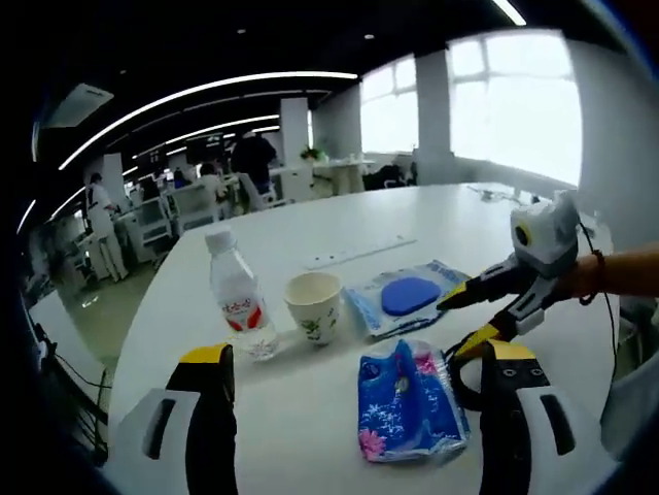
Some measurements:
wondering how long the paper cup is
3.5 in
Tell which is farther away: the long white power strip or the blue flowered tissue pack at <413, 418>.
the long white power strip
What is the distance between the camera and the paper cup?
9.5 in
